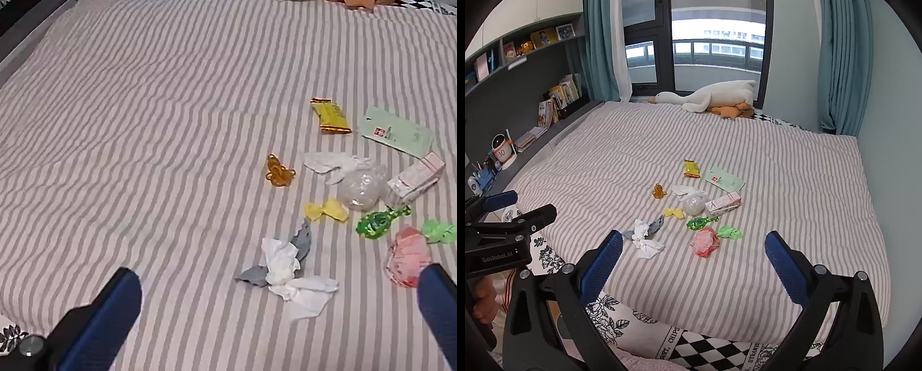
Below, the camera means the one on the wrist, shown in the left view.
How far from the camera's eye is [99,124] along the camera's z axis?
74.7cm

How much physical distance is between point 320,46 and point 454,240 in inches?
22.30

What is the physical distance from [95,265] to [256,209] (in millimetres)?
278

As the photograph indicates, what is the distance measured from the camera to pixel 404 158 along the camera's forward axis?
59.9 cm

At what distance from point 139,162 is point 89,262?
0.733 feet

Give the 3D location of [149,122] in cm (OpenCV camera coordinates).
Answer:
(-17.0, -13.3, 73.3)

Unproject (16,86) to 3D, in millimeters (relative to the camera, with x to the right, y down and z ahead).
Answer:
(-614, -272, 859)

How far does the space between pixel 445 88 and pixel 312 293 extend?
22.86 inches

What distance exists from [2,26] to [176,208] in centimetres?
110.9

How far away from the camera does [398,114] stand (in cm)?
66.0

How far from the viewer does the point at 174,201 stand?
607 mm

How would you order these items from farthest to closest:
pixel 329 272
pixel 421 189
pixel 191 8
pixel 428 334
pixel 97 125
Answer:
pixel 191 8 > pixel 97 125 > pixel 421 189 > pixel 329 272 > pixel 428 334

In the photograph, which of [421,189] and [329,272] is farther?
[421,189]

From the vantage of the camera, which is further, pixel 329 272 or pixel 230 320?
pixel 329 272

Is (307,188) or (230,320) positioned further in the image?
(307,188)

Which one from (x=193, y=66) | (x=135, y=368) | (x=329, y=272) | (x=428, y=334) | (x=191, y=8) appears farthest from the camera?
(x=191, y=8)

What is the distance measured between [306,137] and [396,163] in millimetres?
176

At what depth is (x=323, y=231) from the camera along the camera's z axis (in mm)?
537

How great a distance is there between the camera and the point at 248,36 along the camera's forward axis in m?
0.870

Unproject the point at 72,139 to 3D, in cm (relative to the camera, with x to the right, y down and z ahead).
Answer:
(-34.8, -9.8, 72.8)

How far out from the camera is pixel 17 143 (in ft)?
2.425

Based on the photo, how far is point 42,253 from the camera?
541 mm

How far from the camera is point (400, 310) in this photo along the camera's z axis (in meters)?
0.420
